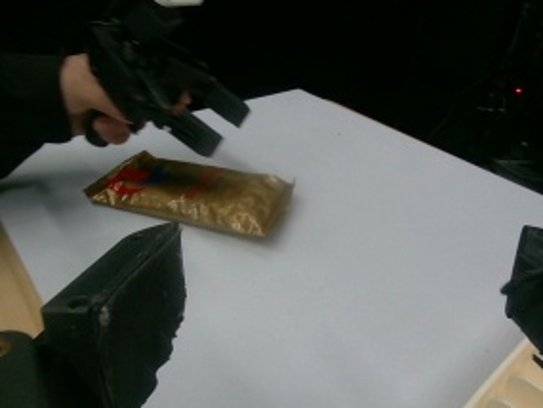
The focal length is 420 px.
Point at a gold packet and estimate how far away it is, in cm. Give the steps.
Pixel: (214, 197)
Endpoints: (102, 175), (284, 210)
Span in pixels = √((284 - 102)² + (210 - 175)²) = 185 px
True span ≈ 18.8 cm
Depth = focal length · true span / span in pixels = 420 · 18.8 / 185 = 42.7 cm
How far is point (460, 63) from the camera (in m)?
1.54
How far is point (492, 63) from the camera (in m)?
1.47
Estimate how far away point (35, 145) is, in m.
0.41
